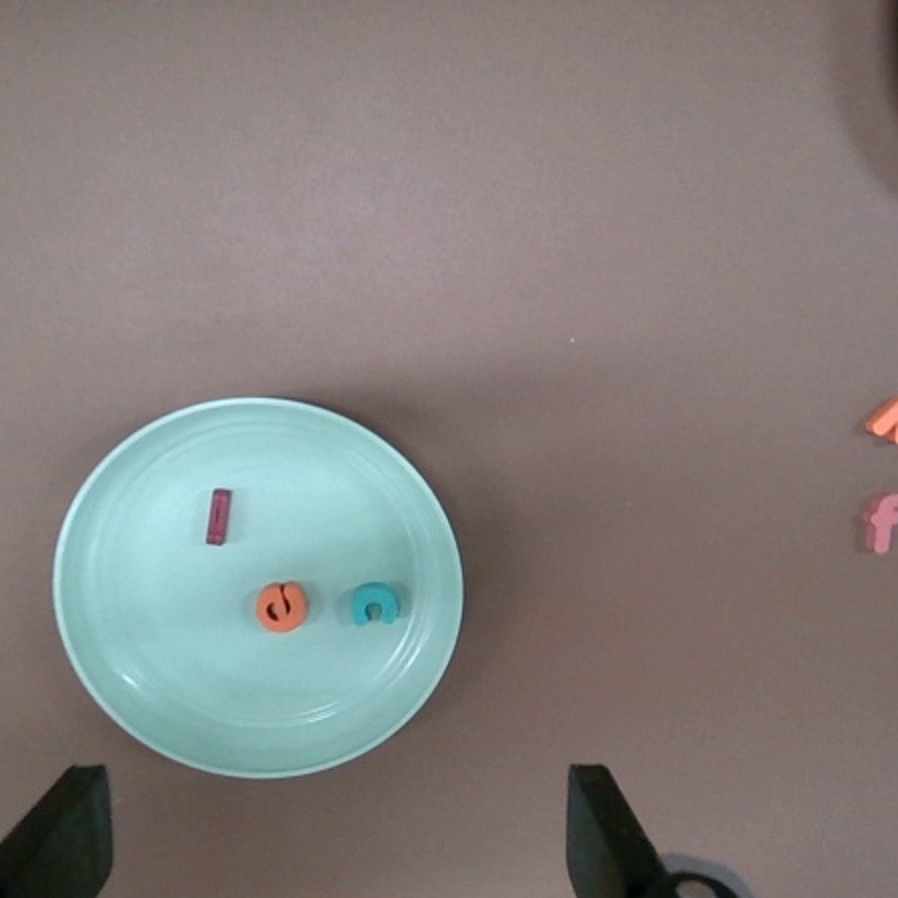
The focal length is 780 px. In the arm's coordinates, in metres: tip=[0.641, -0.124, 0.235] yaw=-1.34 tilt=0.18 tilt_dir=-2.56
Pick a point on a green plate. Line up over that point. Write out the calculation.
Green plate: pixel (169, 645)
Where the gripper would land: (341, 498)
Offset right in the picture ≈ -0.090 m
Offset up in the picture ≈ -0.074 m
Picture right, in the arm's axes = (cos(yaw), sin(yaw)) = (cos(-1.34), sin(-1.34)) = (0.229, -0.973)
Picture up, in the arm's axes = (-sin(yaw), cos(yaw)) = (0.973, 0.229)
Move = offset right × picture right + offset up × picture up = -0.090 × (0.229, -0.973) + (-0.074) × (0.973, 0.229) = (-0.093, 0.071) m
Goal = tip + move = (0.641, -0.124) + (-0.093, 0.071) = (0.548, -0.053) m
Length of the move = √((-0.093)² + 0.071²) = 0.117 m
Lined up before moving (within 0.02 m)? 0.117 ≥ 0.02, so no
